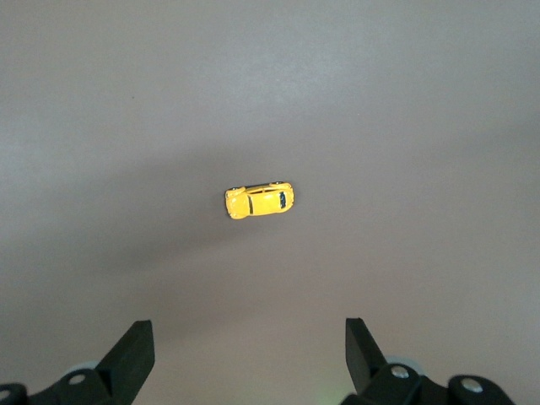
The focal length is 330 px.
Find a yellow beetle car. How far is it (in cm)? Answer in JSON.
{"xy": [272, 197], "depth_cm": 50.4}
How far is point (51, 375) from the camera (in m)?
0.579
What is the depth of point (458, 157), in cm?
54.6
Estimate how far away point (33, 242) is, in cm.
51.5
